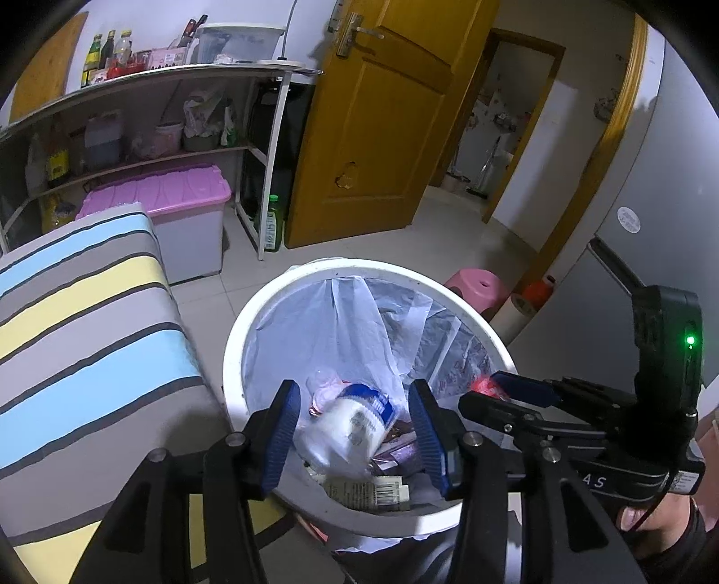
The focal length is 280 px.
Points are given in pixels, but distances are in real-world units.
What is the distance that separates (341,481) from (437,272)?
4.182 ft

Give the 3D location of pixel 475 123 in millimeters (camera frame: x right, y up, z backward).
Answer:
(1295, 2088, -2292)

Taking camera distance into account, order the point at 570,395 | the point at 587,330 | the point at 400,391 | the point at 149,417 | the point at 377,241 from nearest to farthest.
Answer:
the point at 149,417
the point at 570,395
the point at 400,391
the point at 587,330
the point at 377,241

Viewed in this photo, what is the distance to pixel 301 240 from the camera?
1.13 metres

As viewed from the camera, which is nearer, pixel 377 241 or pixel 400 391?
pixel 400 391

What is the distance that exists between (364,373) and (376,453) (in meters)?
0.12

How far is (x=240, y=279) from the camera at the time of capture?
93.1 cm

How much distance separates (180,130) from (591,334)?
4.627 feet

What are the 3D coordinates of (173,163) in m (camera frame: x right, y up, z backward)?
(-0.689, 0.565, -0.752)

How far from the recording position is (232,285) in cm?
90.2

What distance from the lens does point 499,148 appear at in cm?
275.5

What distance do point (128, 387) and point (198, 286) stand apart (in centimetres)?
84.3

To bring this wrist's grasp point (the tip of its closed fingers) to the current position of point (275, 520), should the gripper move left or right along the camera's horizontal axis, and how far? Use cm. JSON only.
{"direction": "left", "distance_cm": 4.2}

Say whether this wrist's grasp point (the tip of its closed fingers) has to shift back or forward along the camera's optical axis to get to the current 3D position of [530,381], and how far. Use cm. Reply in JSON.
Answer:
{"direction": "forward", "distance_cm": 4.3}

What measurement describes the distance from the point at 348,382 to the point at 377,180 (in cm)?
110.2

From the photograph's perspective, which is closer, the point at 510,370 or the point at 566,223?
the point at 510,370

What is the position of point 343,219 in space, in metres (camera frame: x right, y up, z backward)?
(-0.059, 0.429, -1.206)

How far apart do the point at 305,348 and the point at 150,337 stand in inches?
5.85

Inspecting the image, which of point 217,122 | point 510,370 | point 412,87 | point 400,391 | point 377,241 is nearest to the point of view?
point 510,370

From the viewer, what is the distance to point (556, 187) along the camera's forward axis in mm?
1639

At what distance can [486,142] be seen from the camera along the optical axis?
263.1 centimetres

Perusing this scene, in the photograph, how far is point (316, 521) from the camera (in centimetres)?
11.5

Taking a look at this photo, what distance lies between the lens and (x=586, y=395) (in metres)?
0.14

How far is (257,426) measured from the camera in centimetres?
8.1

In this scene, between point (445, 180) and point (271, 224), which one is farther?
point (445, 180)

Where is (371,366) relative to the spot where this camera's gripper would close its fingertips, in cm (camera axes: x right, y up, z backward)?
(1.8, -3.0, -20.8)

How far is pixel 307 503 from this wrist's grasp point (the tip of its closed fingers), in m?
0.07
